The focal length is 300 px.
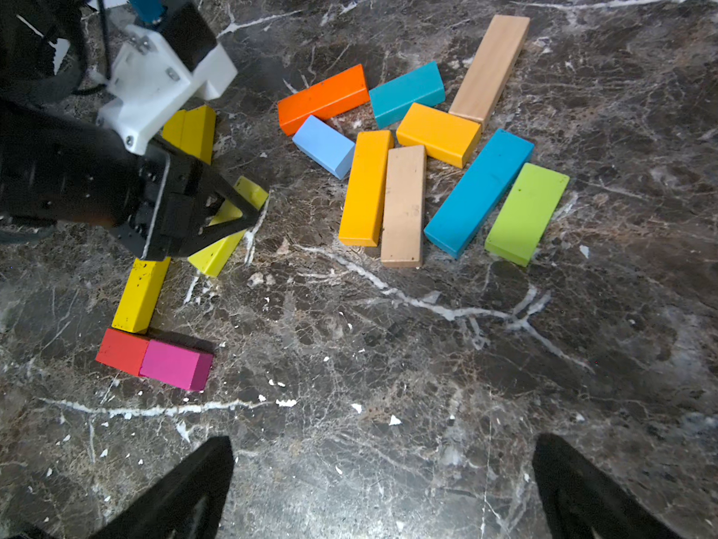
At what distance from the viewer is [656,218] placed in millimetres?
180

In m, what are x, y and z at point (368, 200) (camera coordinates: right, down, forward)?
(0.008, -0.051, 0.240)

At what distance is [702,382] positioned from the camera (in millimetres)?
152

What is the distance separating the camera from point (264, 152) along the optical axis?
1.034 ft

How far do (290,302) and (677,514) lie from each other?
0.266 metres

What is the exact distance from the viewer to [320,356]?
0.772ft

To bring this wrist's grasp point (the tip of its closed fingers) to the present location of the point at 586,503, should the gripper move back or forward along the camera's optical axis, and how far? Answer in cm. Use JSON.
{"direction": "back", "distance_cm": 2.7}

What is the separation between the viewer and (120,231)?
0.215 metres

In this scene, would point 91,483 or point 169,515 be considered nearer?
point 169,515

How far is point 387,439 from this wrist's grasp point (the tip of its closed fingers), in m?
0.122

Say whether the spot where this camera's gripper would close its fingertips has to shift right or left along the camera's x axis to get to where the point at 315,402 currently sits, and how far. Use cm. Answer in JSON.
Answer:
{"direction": "left", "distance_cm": 3.9}

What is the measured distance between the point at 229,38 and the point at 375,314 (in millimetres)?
377

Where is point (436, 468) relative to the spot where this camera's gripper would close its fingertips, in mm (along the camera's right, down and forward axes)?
(43, 65, 93)

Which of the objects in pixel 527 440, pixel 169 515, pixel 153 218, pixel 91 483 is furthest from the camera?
pixel 91 483

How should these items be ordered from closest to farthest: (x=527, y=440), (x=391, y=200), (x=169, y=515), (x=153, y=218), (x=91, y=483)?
(x=169, y=515) → (x=527, y=440) → (x=153, y=218) → (x=391, y=200) → (x=91, y=483)

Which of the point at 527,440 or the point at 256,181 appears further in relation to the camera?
the point at 256,181

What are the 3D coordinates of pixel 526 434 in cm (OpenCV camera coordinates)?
(10.2, 9.3, 17.5)

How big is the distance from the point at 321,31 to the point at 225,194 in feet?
0.710

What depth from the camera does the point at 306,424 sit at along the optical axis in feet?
0.738

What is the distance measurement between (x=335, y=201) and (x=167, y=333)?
197 millimetres

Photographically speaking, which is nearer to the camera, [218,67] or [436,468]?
[436,468]

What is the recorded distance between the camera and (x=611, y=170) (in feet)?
0.644

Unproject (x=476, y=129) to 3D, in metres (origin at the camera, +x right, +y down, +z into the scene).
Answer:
(0.088, -0.097, 0.223)

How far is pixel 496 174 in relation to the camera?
20.9 cm

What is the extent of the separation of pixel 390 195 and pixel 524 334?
0.436 ft

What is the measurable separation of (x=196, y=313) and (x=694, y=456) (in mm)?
361

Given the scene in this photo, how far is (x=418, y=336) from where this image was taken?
213 mm
